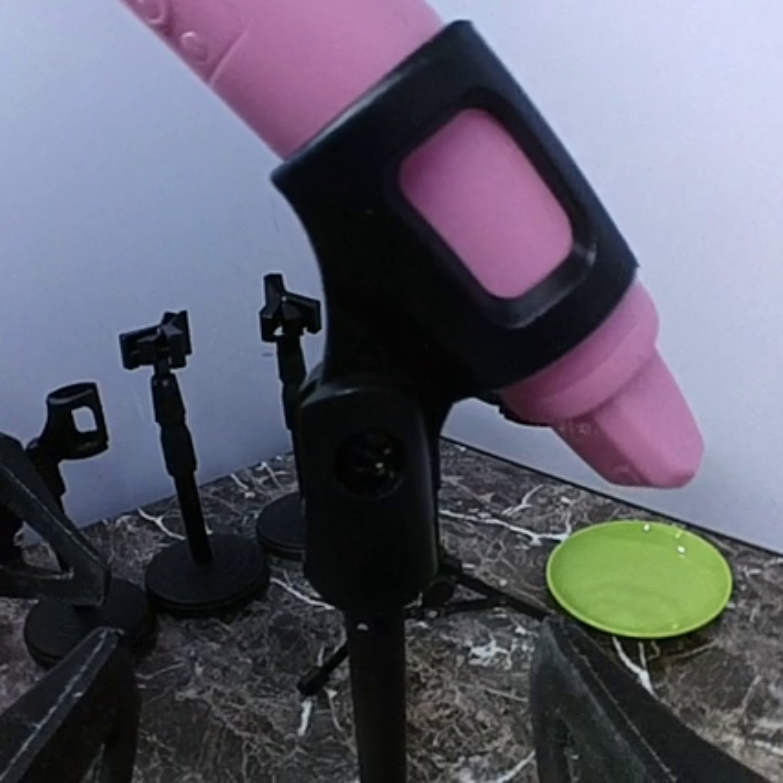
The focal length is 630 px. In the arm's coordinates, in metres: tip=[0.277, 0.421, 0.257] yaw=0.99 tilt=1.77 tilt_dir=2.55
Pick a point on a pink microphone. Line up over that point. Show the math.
Pink microphone: at (273, 0)
Spot straight below the gripper: (335, 663)
Gap right in the picture: about 0.000 m
Gap up in the picture: about 0.002 m
Picture right, in the arm's axes = (cos(yaw), sin(yaw)) = (cos(0.99), sin(0.99)) = (0.549, 0.836)
Picture up, in the arm's axes = (-sin(yaw), cos(yaw)) = (-0.836, 0.549)
Move = gap right * picture right + gap up * picture up = 0.000 * (0.549, 0.836) + 0.002 * (-0.836, 0.549) = (-0.002, 0.001) m
New position = tip + move = (0.277, 0.421) + (-0.002, 0.001) = (0.275, 0.422) m
Distance to move = sqrt((-0.002)^2 + 0.001^2) = 0.002 m
Lined up to begin with (within 0.02 m)? 0.002 < 0.02, so yes
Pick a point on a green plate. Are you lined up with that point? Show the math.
Green plate: at (639, 580)
Spot straight below the gripper: (335, 663)
Gap right in the picture: about 0.223 m
Gap up in the picture: about 0.298 m
Picture right, in the arm's axes = (cos(yaw), sin(yaw)) = (cos(0.99), sin(0.99)) = (0.549, 0.836)
Picture up, in the arm's axes = (-sin(yaw), cos(yaw)) = (-0.836, 0.549)
Move = gap right * picture right + gap up * picture up = 0.223 * (0.549, 0.836) + 0.298 * (-0.836, 0.549) = (-0.127, 0.350) m
New position = tip + move = (0.277, 0.421) + (-0.127, 0.350) = (0.150, 0.771) m
Distance to move = sqrt((-0.127)^2 + 0.350^2) = 0.372 m
Lined up (within 0.02 m)? 0.372 >= 0.02, so no
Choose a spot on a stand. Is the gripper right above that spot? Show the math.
Stand: at (205, 577)
Spot straight below the gripper: (335, 663)
Gap right in the picture: about -0.128 m
Gap up in the picture: about 0.352 m
Picture right, in the arm's axes = (cos(yaw), sin(yaw)) = (cos(0.99), sin(0.99)) = (0.549, 0.836)
Picture up, in the arm's axes = (-sin(yaw), cos(yaw)) = (-0.836, 0.549)
Move = gap right * picture right + gap up * picture up = -0.128 * (0.549, 0.836) + 0.352 * (-0.836, 0.549) = (-0.365, 0.086) m
New position = tip + move = (0.277, 0.421) + (-0.365, 0.086) = (-0.088, 0.507) m
Distance to move = sqrt((-0.365)^2 + 0.086^2) = 0.375 m
Lined up (within 0.02 m)? 0.375 >= 0.02, so no
